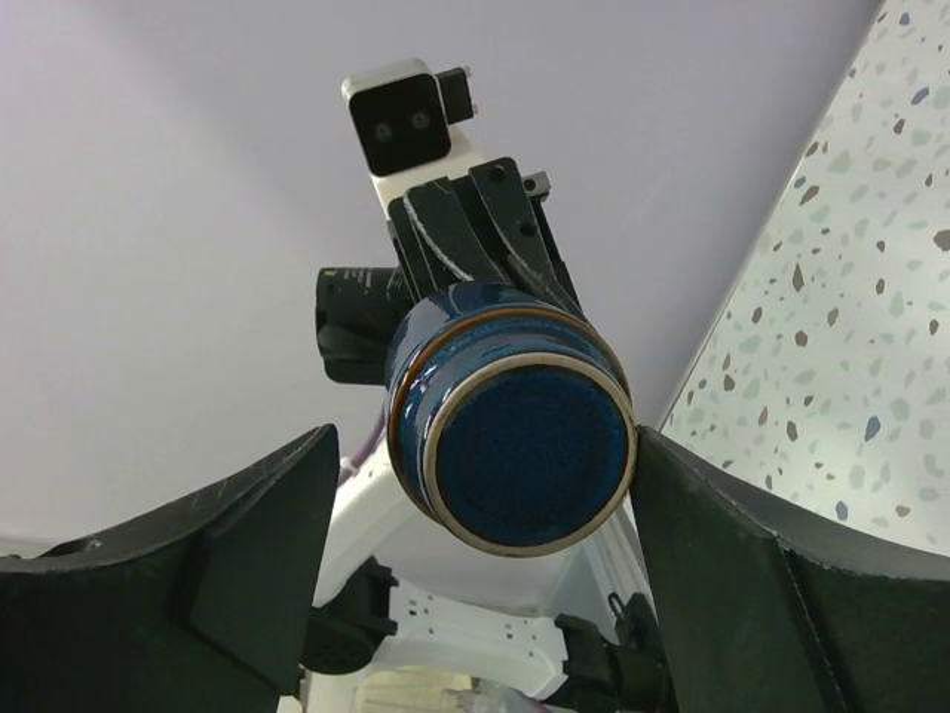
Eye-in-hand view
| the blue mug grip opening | 6.0 cm |
